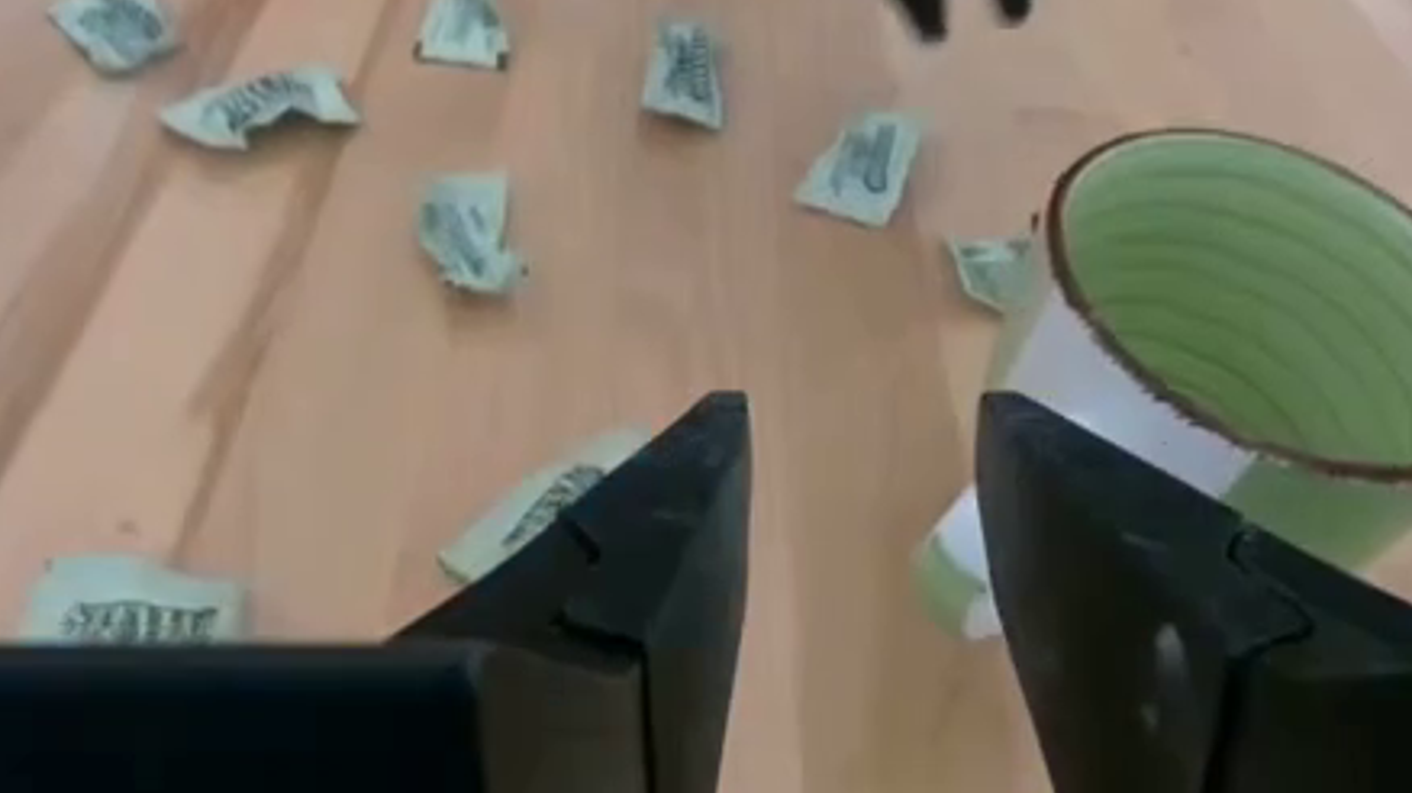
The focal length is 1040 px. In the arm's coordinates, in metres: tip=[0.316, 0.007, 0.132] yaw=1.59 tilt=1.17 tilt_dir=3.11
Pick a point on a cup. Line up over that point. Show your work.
Cup: pixel (1271, 343)
Going straight down, the gripper lands: below the image
Error right in the image ≈ 0.112 m
Error up in the image ≈ 0.087 m
Image right, in the arm's axes = (cos(yaw), sin(yaw)) = (cos(1.59), sin(1.59)) = (-0.019, 1.000)
Image up, in the arm's axes = (-sin(yaw), cos(yaw)) = (-1.000, -0.019)
Move = error right × image right + error up × image up = 0.112 × (-0.019, 1.000) + 0.087 × (-1.000, -0.019) = (-0.089, 0.110) m
New position = tip + move = (0.316, 0.007) + (-0.089, 0.110) = (0.227, 0.117) m
Distance to move = √((-0.089)² + 0.110²) = 0.141 m
Already lined up (within 0.02 m)? 0.141 ≥ 0.02, so no
